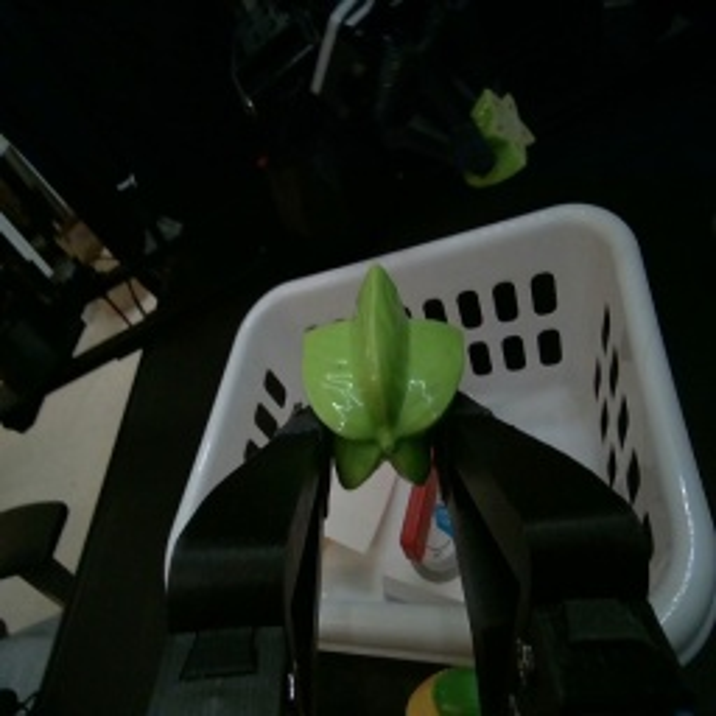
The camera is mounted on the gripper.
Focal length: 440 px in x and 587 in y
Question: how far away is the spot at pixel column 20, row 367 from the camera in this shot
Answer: 60.1 cm

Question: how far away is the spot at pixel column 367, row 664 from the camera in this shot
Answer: 27.9 cm

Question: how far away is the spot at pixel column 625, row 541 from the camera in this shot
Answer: 7.2 cm

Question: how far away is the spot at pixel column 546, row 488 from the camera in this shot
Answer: 8.2 cm

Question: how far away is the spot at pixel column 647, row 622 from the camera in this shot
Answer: 7.0 cm

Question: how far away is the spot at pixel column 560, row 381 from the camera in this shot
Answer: 32.1 cm

